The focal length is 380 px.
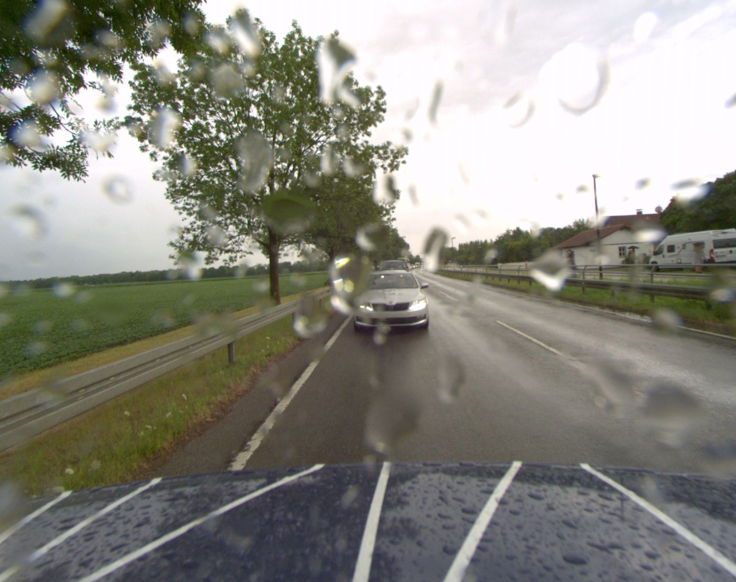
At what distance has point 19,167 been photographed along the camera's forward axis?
13.9 ft

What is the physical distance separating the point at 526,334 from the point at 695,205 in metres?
27.3

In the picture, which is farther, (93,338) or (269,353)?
(93,338)

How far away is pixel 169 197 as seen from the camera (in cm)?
1750

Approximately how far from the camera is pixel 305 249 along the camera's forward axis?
4248 cm

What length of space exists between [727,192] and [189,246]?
3442cm

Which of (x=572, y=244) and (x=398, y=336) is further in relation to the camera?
(x=572, y=244)

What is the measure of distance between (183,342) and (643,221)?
5933cm

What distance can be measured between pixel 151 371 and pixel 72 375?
385 inches

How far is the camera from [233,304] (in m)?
30.3

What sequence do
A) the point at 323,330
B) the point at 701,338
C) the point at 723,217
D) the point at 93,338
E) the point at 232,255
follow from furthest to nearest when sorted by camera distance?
the point at 723,217 > the point at 232,255 > the point at 93,338 > the point at 323,330 > the point at 701,338

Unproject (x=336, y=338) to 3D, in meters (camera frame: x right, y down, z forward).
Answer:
(-0.70, 1.09, 9.09)

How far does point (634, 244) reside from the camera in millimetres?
40262

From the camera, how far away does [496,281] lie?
2662 cm

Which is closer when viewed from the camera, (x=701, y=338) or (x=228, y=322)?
(x=701, y=338)

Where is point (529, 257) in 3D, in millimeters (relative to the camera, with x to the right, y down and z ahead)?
(22910, -4757, 52819)

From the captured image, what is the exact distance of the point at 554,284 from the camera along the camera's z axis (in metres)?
16.7

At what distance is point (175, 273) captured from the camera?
1832 centimetres

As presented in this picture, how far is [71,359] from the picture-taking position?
14.2 meters

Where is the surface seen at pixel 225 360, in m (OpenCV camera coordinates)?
(-2.20, 1.07, 6.17)

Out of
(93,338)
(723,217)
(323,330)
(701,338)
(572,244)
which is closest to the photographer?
(701,338)

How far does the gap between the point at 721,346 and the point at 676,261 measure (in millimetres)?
22000

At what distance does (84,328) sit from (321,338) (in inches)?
730
